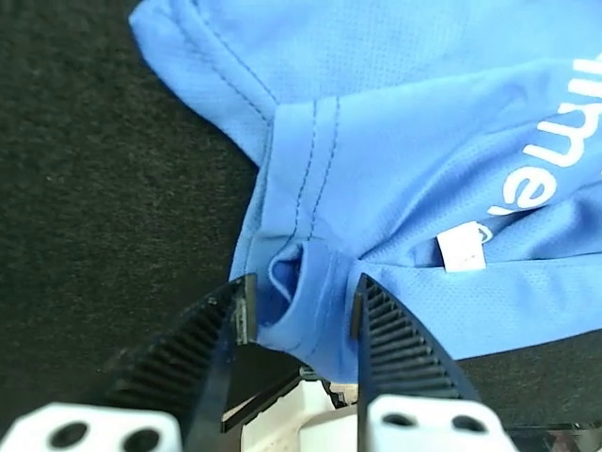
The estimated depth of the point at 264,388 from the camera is 18.9 cm.
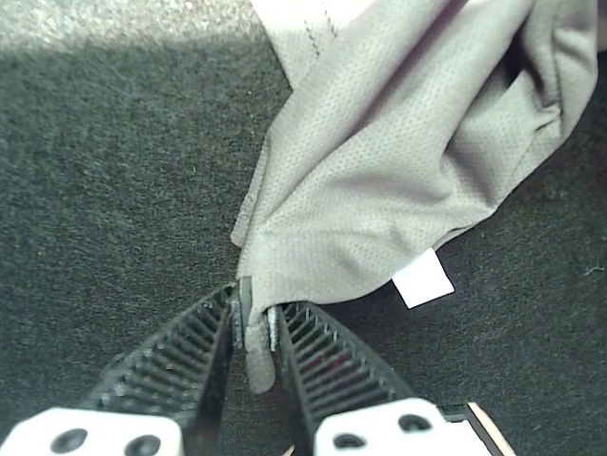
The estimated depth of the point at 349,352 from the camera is 9.6 cm.
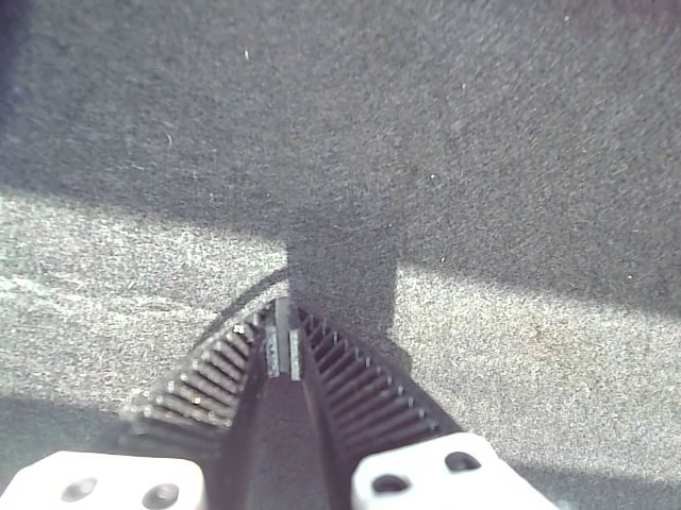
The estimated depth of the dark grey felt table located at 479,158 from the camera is 14.9 cm.
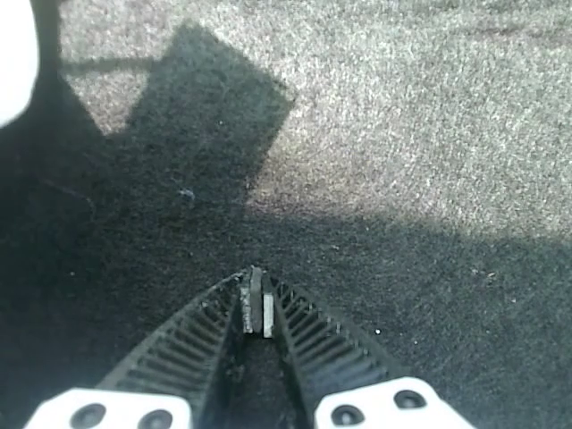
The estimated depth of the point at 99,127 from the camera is 12.6 cm.
